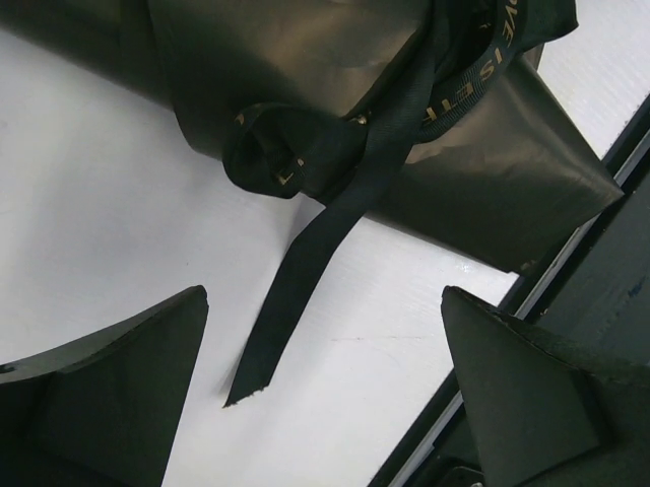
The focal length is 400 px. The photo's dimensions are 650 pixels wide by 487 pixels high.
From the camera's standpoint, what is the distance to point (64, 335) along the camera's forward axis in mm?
220

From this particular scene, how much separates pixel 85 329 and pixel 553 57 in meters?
0.311

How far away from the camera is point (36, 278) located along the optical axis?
0.206m

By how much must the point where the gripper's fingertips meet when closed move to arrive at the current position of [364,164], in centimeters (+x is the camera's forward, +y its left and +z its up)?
(1.7, -1.7, 5.3)

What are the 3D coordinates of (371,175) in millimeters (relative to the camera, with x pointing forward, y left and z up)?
(172, -19, 32)

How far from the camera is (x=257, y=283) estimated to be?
0.235 m

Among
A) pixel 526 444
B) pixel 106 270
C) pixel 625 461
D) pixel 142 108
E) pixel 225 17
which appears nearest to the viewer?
pixel 625 461

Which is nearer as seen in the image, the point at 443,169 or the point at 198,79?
the point at 198,79

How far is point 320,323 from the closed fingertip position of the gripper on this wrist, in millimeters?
109

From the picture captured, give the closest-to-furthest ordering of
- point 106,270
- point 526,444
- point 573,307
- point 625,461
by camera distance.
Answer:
point 625,461, point 526,444, point 106,270, point 573,307

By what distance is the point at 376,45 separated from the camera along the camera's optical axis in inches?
6.09

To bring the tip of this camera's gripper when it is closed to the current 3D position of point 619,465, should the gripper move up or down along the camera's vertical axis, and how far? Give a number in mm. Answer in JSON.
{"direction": "down", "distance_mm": 17}

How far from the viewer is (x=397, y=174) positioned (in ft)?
0.606

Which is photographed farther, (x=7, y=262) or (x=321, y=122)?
(x=7, y=262)

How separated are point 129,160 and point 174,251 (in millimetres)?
52

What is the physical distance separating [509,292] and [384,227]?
11.4 cm

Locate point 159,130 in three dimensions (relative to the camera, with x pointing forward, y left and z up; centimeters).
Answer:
(19.5, 8.2, 5.9)

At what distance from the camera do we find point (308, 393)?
10.66 inches

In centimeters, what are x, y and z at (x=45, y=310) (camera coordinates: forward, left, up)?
(21.3, 15.2, -3.3)

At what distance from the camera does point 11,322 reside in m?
0.211

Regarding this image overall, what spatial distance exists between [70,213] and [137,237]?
3.3 centimetres

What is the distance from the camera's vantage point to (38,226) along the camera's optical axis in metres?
0.198

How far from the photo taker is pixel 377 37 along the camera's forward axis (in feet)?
0.505

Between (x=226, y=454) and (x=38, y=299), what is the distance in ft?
0.513

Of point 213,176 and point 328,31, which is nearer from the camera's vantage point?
point 328,31

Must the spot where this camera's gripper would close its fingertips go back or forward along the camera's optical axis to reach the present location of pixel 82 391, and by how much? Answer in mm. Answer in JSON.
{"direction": "back", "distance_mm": 74}

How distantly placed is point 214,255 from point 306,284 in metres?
0.056
